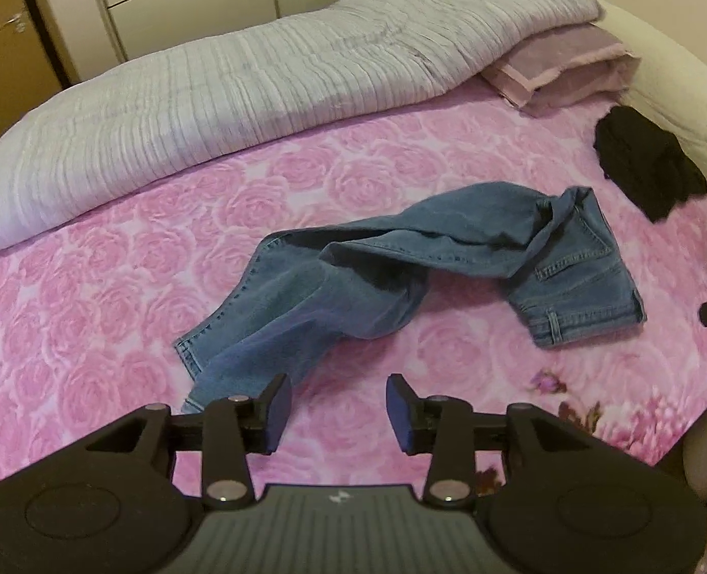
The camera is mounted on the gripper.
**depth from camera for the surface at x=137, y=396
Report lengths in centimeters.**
44.8

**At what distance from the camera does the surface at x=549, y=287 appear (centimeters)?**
48.4

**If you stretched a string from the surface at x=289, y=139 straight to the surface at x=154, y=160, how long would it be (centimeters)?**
28.2

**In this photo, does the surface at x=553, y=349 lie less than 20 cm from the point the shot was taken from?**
Nope

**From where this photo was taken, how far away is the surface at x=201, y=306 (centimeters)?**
53.1

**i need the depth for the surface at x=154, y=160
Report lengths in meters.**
0.648

